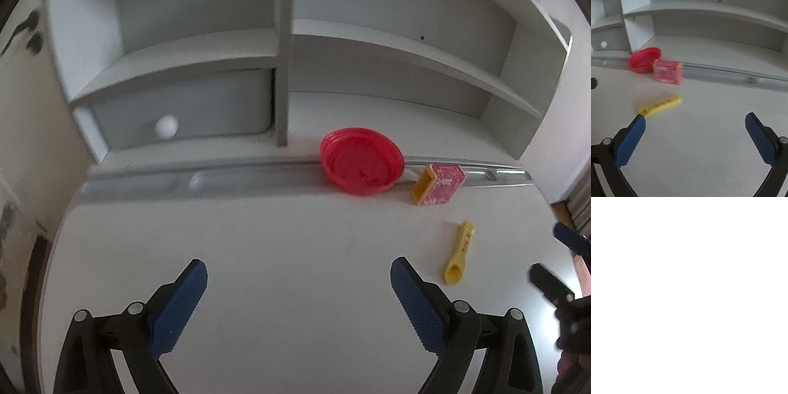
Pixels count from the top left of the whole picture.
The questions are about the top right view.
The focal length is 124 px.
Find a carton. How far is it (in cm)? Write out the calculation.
Position in the image: (668, 71)
Endpoints: (653, 69), (683, 74)
Span in the image = √((683 - 653)² + (74 - 69)²) = 30 px
Real span ≈ 5.7 cm
Distance = focal length · real span / span in the image = 124 · 5.7 / 30 = 23.6 cm
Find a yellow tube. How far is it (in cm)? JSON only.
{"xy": [660, 105], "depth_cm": 19.2}
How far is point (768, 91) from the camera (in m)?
0.232
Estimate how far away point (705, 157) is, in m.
0.142
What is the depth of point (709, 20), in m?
0.372
